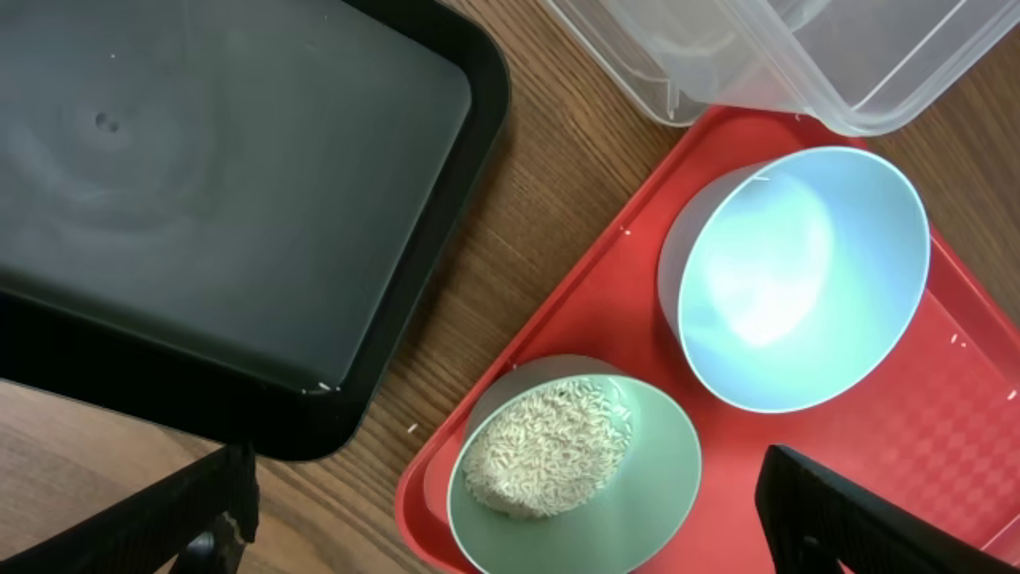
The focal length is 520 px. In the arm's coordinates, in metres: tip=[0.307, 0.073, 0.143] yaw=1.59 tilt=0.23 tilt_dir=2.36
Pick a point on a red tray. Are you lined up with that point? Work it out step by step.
Red tray: at (915, 432)
Where the gripper would land: (453, 265)
Gap right in the picture: about 0.287 m
Gap up in the picture: about -0.118 m
Picture right, in the arm's axes = (cos(yaw), sin(yaw)) = (cos(1.59), sin(1.59)) = (-0.019, 1.000)
Picture up, in the arm's axes = (-sin(yaw), cos(yaw)) = (-1.000, -0.019)
Move = gap right * picture right + gap up * picture up = 0.287 * (-0.019, 1.000) + (-0.118) * (-1.000, -0.019) = (0.113, 0.289) m
Target = tip + move = (0.307, 0.073) + (0.113, 0.289) = (0.420, 0.362) m
Distance to move = sqrt(0.113^2 + 0.289^2) = 0.310 m
Lined up (within 0.02 m)? 0.310 >= 0.02, so no
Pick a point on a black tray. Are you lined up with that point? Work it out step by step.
Black tray: at (246, 142)
Where the gripper would land: (453, 265)
Gap right in the picture: about -0.083 m
Gap up in the picture: about 0.055 m
Picture right, in the arm's axes = (cos(yaw), sin(yaw)) = (cos(1.59), sin(1.59)) = (-0.019, 1.000)
Picture up, in the arm's axes = (-sin(yaw), cos(yaw)) = (-1.000, -0.019)
Move = gap right * picture right + gap up * picture up = -0.083 * (-0.019, 1.000) + 0.055 * (-1.000, -0.019) = (-0.053, -0.084) m
Target = tip + move = (0.307, 0.073) + (-0.053, -0.084) = (0.254, -0.011) m
Distance to move = sqrt((-0.053)^2 + (-0.084)^2) = 0.099 m
Lined up (within 0.02 m)? 0.099 >= 0.02, so no
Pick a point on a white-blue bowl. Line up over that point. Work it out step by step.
White-blue bowl: at (799, 246)
Where the gripper would land: (453, 265)
Gap right in the picture: about 0.176 m
Gap up in the picture: about 0.006 m
Picture right, in the arm's axes = (cos(yaw), sin(yaw)) = (cos(1.59), sin(1.59)) = (-0.019, 1.000)
Picture up, in the arm's axes = (-sin(yaw), cos(yaw)) = (-1.000, -0.019)
Move = gap right * picture right + gap up * picture up = 0.176 * (-0.019, 1.000) + 0.006 * (-1.000, -0.019) = (-0.009, 0.176) m
Target = tip + move = (0.307, 0.073) + (-0.009, 0.176) = (0.298, 0.249) m
Distance to move = sqrt((-0.009)^2 + 0.176^2) = 0.176 m
Lined up before moving (within 0.02 m)? 0.176 >= 0.02, so no
